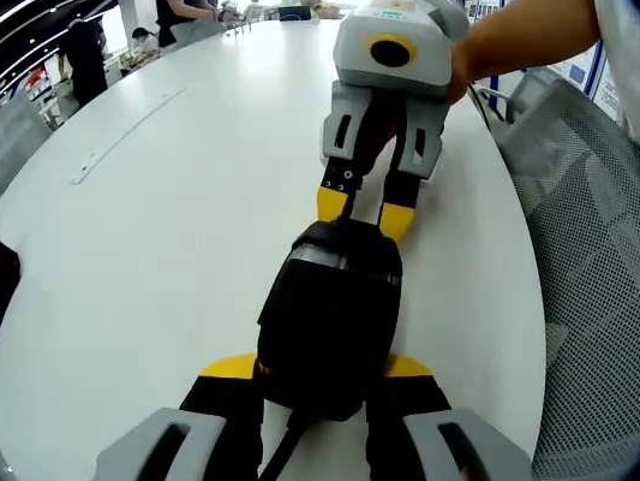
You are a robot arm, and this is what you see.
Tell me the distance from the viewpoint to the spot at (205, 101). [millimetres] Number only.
358
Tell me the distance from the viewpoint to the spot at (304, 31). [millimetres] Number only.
825
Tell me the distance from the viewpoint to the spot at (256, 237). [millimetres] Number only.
195
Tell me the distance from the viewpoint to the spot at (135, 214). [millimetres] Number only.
210
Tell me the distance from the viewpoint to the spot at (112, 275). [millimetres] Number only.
170
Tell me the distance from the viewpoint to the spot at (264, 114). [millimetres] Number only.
312
